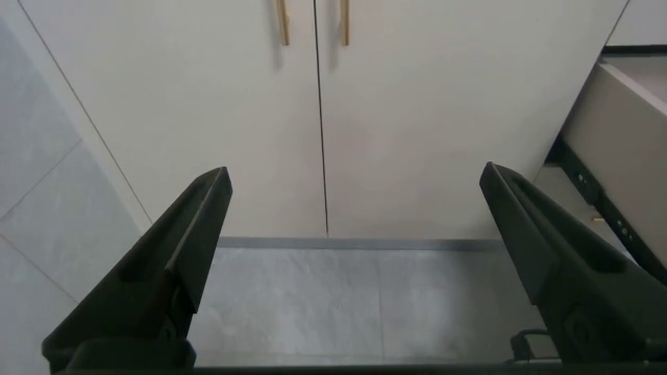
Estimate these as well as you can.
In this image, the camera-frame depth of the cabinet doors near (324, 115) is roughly 545 mm.
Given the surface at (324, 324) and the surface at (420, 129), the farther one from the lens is the surface at (324, 324).
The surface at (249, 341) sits 708 mm from the camera.
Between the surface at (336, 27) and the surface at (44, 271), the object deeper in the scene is the surface at (44, 271).
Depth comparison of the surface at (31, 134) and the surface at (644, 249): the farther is the surface at (31, 134).
